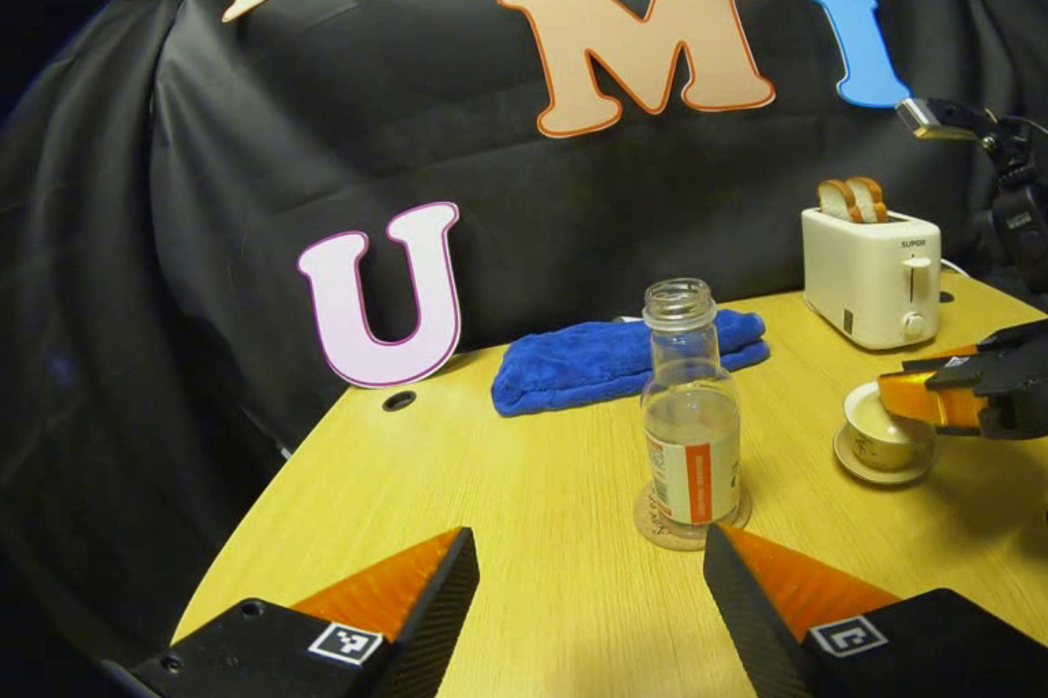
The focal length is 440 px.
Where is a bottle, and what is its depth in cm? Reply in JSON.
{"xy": [691, 419], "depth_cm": 22.9}
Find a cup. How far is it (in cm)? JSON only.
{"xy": [882, 430], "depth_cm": 26.4}
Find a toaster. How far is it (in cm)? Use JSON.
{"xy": [874, 276], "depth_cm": 40.2}
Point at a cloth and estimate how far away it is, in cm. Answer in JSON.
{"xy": [589, 359], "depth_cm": 52.2}
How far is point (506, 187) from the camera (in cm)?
58.0
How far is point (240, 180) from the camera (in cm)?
53.0
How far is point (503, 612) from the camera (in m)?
0.241
